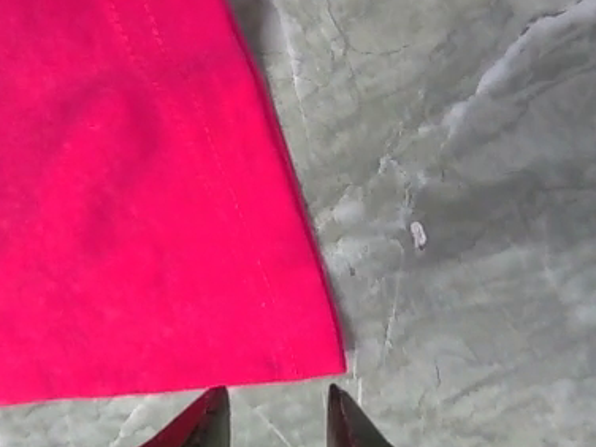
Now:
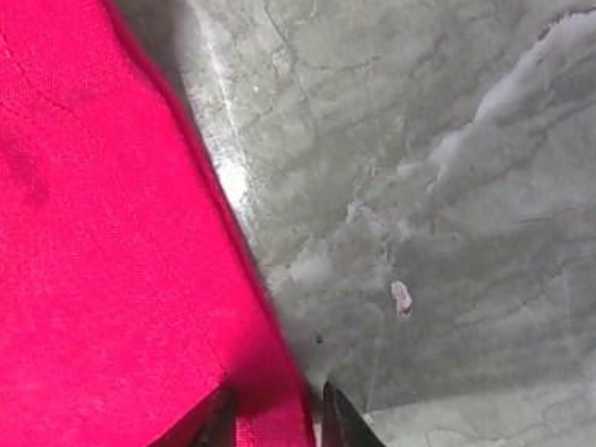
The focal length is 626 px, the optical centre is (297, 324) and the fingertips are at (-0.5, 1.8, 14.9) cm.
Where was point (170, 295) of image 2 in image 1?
[238, 232]
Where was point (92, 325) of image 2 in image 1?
[172, 259]
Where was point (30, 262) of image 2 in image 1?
[132, 203]
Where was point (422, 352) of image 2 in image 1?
[433, 283]
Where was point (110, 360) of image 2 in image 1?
[182, 290]
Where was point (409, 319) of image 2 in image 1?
[424, 254]
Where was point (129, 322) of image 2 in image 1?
[202, 256]
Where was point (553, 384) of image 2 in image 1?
[537, 312]
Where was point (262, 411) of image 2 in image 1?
[302, 336]
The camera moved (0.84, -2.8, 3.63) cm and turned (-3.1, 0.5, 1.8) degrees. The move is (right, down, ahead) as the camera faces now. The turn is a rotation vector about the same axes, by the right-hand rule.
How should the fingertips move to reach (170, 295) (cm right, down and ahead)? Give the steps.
Same point in image 1: (238, 232)
Lens distortion: small
Corrected for the turn = (238, 232) rotated by (3.1, -0.5, -1.8) degrees = (228, 199)
Parallax in y = 199 − 295 = -96 px
Pixels from centre = 199 − 324 = -125 px
Depth = (focal length × move down − pixels from centre × move ahead) / parallax = (626 × (-2.8) − (-125) × 3.63) / (-96) = (-1752.8 − (-453.75)) / (-96) = -1299.05 / (-96) = 13.5 cm
Right of the camera = (x − centre x) × depth / focal length = (170 − 297) × 13.5 / 626 = -2.7 cm
Down from the camera = (y − centre y) × depth / focal length = (295 − 324) × 13.5 / 626 = -0.6 cm
From the fingertips = (right, down, depth) − fingertips = (-2.7, -0.6, 13.5) − (-0.5, 1.8, 14.9) = (-2.2, -2.4, -1.4) cm
Is that point where the fingertips would close? no
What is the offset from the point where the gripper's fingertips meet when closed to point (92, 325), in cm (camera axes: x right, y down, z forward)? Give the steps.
Same point in image 1: (172, 259)
Lens distortion: small
Corrected for the turn = (172, 259) rotated by (3.1, -0.5, -1.8) degrees = (163, 228)
Parallax in y = 228 − 325 = -97 px
Pixels from centre = 228 − 324 = -96 px
Depth = (focal length × move down − pixels from centre × move ahead) / parallax = (626 × (-2.8) − (-96) × 3.63) / (-97) = (-1752.8 − (-348.48)) / (-97) = -1404.32 / (-97) = 14.5 cm
Right of the camera = (x − centre x) × depth / focal length = (92 − 297) × 14.5 / 626 = -4.7 cm
Down from the camera = (y − centre y) × depth / focal length = (325 − 324) × 14.5 / 626 = 0.0 cm
From the fingertips = (right, down, depth) − fingertips = (-4.7, 0.0, 14.5) − (-0.5, 1.8, 14.9) = (-4.2, -1.8, -0.4) cm
Is that point where the fingertips would close? maybe
